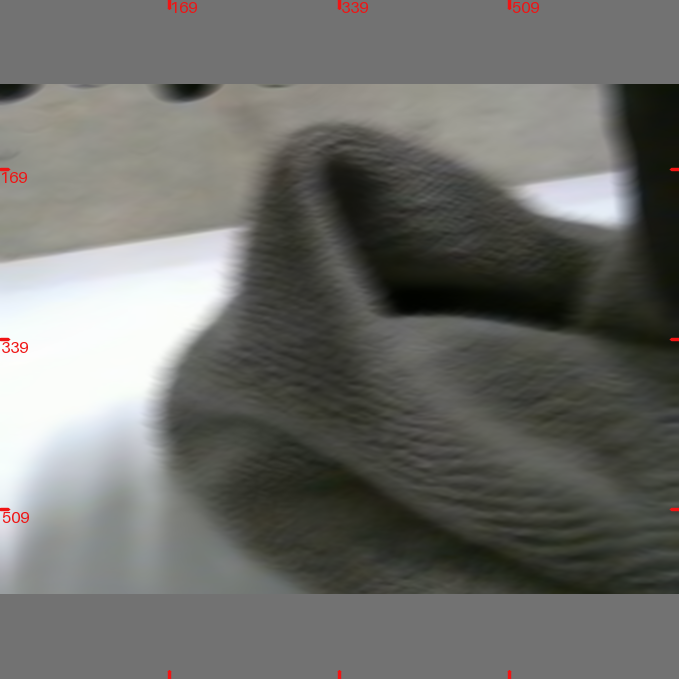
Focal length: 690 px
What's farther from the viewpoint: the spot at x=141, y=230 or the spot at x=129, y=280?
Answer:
the spot at x=141, y=230
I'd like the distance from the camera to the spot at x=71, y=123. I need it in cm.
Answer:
~63.2cm
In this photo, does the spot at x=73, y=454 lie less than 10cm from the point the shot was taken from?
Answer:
no
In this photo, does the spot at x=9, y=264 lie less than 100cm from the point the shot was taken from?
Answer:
yes
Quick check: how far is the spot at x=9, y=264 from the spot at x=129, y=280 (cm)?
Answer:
~16.8cm
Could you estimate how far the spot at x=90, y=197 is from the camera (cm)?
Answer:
~65.8cm
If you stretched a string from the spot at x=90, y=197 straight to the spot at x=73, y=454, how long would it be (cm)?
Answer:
~42.8cm
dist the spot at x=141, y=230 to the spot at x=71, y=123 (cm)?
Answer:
~12.3cm
